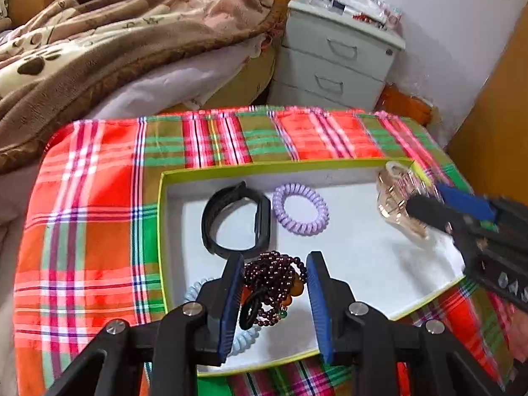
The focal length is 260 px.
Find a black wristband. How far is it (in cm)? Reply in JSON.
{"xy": [222, 198], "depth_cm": 20.6}
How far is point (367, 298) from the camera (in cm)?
19.0
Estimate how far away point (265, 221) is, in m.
0.196
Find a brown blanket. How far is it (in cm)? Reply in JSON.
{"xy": [105, 33], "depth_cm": 51.1}
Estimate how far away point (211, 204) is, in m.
0.200
